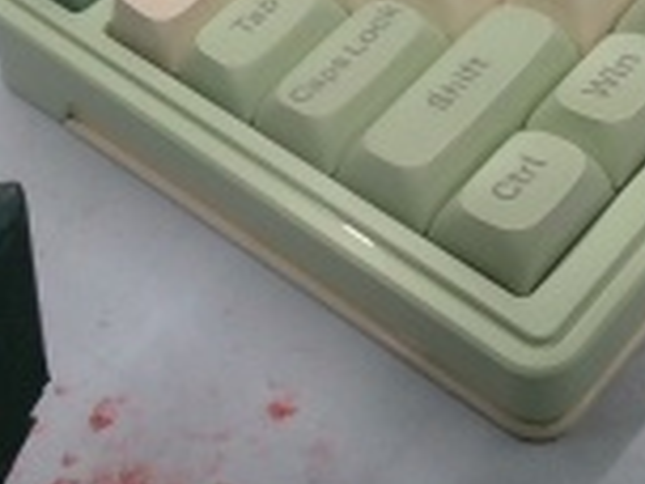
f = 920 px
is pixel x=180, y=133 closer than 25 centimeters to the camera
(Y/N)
Y
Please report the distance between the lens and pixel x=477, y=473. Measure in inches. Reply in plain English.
From where the picture was taken, pixel x=477, y=473 is about 5.5 inches away.
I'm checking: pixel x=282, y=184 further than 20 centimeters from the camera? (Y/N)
N
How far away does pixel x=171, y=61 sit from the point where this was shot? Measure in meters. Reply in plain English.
From the lens, pixel x=171, y=61 is about 0.166 meters away.
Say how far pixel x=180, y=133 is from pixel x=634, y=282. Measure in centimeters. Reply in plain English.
Between pixel x=180, y=133 and pixel x=634, y=282, the distance is 7.9 centimeters.
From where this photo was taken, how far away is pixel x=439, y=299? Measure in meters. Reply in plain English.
Pixel x=439, y=299 appears at a camera distance of 0.135 meters.
